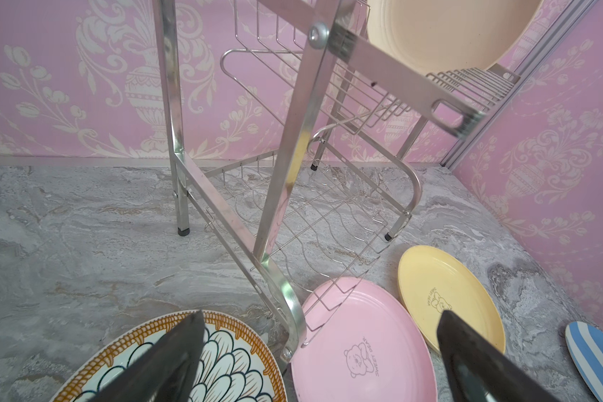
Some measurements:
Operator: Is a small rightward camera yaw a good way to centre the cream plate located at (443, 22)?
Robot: Yes.
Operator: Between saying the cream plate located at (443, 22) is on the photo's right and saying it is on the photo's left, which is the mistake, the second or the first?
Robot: The second.
